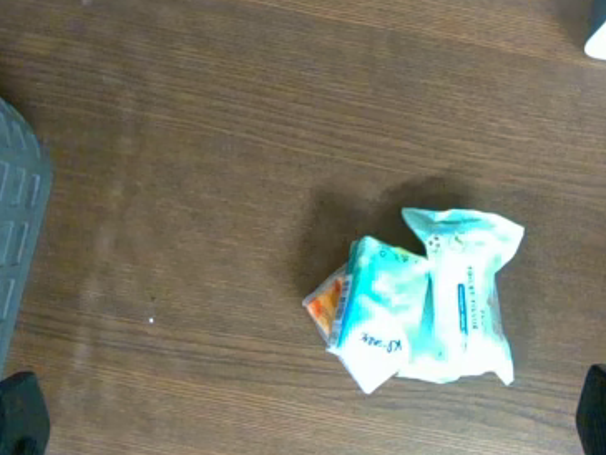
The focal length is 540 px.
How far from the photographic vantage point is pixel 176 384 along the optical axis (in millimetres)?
387

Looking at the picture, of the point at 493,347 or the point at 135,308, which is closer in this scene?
the point at 493,347

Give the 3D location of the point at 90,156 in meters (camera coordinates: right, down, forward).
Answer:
(-0.155, -0.052, 0.395)

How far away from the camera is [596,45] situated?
383mm

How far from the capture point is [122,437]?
15.17 inches

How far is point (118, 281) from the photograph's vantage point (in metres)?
0.390

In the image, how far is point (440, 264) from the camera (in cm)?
34.8

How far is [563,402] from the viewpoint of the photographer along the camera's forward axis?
38.5 cm

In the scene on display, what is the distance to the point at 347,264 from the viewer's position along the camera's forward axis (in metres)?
0.361

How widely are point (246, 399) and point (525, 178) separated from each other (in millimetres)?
258

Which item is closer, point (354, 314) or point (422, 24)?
point (354, 314)

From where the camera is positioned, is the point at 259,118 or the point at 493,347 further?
the point at 259,118

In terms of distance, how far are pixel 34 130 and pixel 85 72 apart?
0.057 metres

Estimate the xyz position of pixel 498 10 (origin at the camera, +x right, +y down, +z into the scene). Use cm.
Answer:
(14.9, -16.5, 39.9)

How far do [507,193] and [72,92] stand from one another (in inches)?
12.95

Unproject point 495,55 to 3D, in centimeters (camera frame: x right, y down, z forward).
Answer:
(14.5, -12.9, 39.7)

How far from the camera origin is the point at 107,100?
0.397 meters

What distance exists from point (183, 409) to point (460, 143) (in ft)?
0.907

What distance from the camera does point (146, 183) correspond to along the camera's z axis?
39.4cm

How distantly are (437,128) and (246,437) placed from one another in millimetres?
261

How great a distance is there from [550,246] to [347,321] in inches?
6.68
